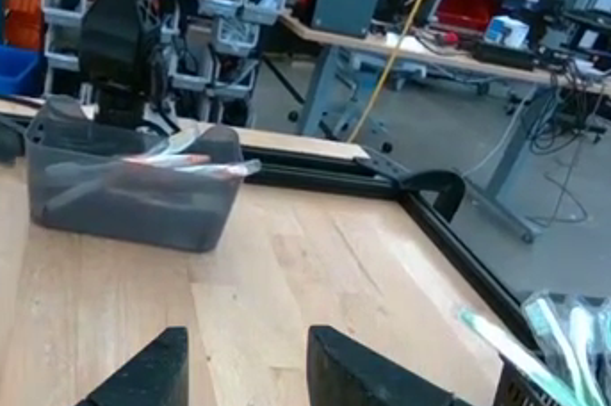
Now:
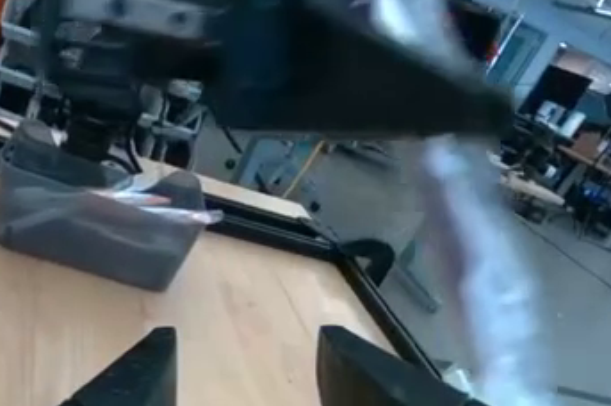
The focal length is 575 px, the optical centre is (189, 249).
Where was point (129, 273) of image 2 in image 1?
[171, 237]
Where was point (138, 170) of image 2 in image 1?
[174, 131]
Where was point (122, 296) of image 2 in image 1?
[166, 261]
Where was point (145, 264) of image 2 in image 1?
[187, 226]
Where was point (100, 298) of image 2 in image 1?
[144, 266]
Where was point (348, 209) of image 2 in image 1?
[424, 145]
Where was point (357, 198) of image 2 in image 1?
[433, 133]
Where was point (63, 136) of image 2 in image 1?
[95, 108]
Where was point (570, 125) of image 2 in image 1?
out of view
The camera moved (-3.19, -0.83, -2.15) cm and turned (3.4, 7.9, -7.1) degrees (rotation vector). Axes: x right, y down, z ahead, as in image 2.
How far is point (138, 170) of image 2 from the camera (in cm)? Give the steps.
Match in image 1: (174, 131)
Lens distortion: small
With the camera's turn undone = (174, 131) rotated by (-3.4, -7.9, 7.1) degrees = (107, 159)
Shift in x = 107 − 138 = -31 px
Pixels from centre = 107 − 189 = -82 px
Depth = (focal length × move right − pixels from centre × move ahead) ÷ shift = (575 × (-3.19) − (-82) × (-2.15)) ÷ (-31) = (-1834.25 − 176.3) ÷ (-31) = -2010.55 ÷ (-31) = 64.9 cm
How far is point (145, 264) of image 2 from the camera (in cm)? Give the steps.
Match in image 1: (187, 226)
Lens distortion: small
With the camera's turn undone = (187, 226) rotated by (-3.4, -7.9, 7.1) degrees = (108, 255)
Shift in x = 108 − 145 = -37 px
Pixels from centre = 108 − 189 = -81 px
Depth = (focal length × move right − pixels from centre × move ahead) ÷ shift = (575 × (-3.19) − (-81) × (-2.15)) ÷ (-37) = (-1834.25 − 174.15) ÷ (-37) = -2008.4 ÷ (-37) = 54.3 cm
